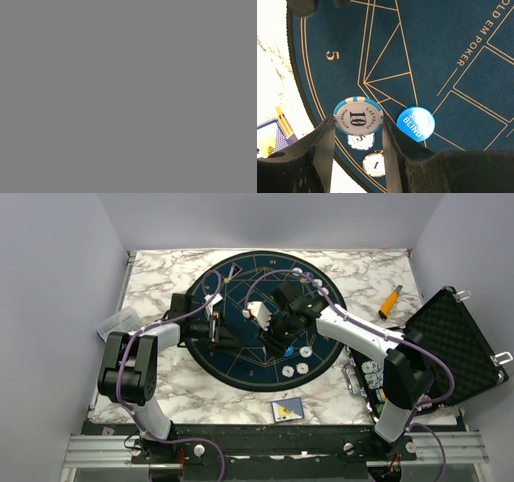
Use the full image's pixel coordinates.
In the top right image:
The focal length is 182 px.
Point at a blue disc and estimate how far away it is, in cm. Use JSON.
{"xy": [415, 123], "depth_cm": 23.8}
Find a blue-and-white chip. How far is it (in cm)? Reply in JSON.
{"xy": [358, 114], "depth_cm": 13.9}
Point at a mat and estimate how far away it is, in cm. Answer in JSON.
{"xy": [440, 53], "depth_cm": 21.8}
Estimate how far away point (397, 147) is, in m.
0.081
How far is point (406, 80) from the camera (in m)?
0.230
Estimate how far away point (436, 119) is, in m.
0.240
